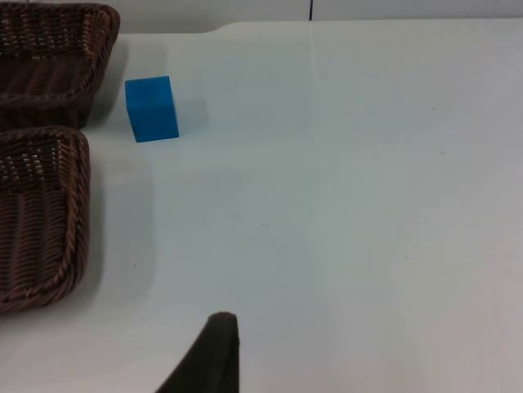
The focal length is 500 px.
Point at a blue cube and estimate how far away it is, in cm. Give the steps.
Pixel: (151, 109)
Edge pixels: (146, 77), (155, 140)
Size in pixels = √((155 - 146)² + (140 - 77)²) = 64 px
Actual size ≈ 6.9 cm
Depth = focal length · actual size / size in pixels = 500 · 6.9 / 64 = 53.9 cm
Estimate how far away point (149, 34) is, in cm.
70.3
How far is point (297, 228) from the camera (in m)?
0.48
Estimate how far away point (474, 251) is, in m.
0.46
